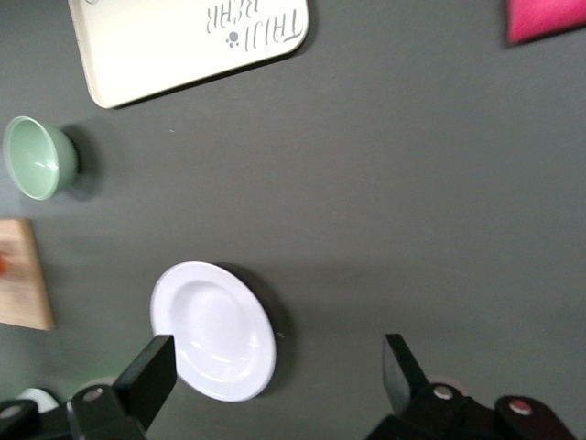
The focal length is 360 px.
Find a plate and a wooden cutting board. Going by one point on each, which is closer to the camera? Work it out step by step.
Plate: pixel (216, 320), depth ≈ 54.0 cm
Wooden cutting board: pixel (25, 307), depth ≈ 75.6 cm
Comparison: 54.0 < 75.6
Closer: plate
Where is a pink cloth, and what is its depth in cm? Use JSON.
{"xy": [534, 18], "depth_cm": 30.6}
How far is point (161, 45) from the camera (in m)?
0.493
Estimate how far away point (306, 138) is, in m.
0.433
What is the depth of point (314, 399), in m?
0.504
